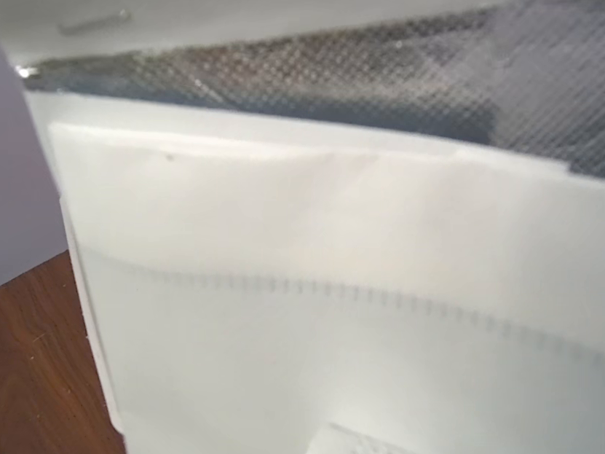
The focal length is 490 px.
Operator: Tell me the distance between the camera and the spot at pixel (223, 309). Report lengths in inches. Reply in plain English.
Robot: The z-distance from the camera to the spot at pixel (223, 309) is 3.4 inches.
Operator: Camera distance of the spot at pixel (357, 104) (inches)? Reply in plain English.
Robot: Seen from the camera, the spot at pixel (357, 104) lies at a depth of 2.8 inches.
Operator: So how much further back is the spot at pixel (128, 436) than the spot at pixel (486, 308), then (inches)? Reply in plain English.
Robot: The offset in depth of the spot at pixel (128, 436) relative to the spot at pixel (486, 308) is 2.1 inches.
Operator: Depth reading at the spot at pixel (343, 122) (inches)? Reply in plain English.
Robot: The camera is separated from the spot at pixel (343, 122) by 2.8 inches.
Operator: I want to know how far the spot at pixel (357, 104) is from the spot at pixel (128, 436). Report lengths in inches. Reply in plain English.
Robot: Measured point to point, the spot at pixel (357, 104) and the spot at pixel (128, 436) are 3.9 inches apart.
Operator: Range to the spot at pixel (325, 44) (inches)? Reply in plain English.
Robot: The range from the camera to the spot at pixel (325, 44) is 2.7 inches.
